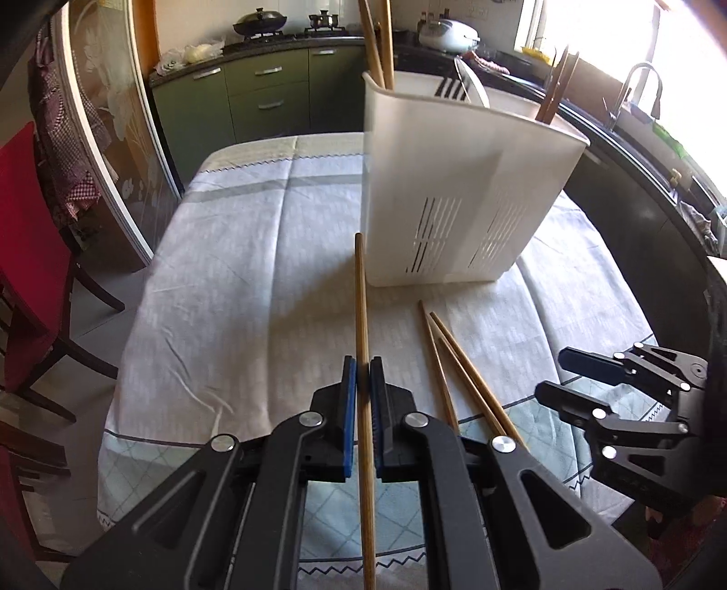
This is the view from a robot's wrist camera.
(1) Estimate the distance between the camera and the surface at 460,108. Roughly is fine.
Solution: 102 millimeters.
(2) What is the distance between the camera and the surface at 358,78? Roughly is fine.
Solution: 1325 millimeters.
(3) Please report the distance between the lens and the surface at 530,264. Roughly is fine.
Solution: 260 millimeters.
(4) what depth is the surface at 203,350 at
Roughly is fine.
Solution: 192 millimeters.
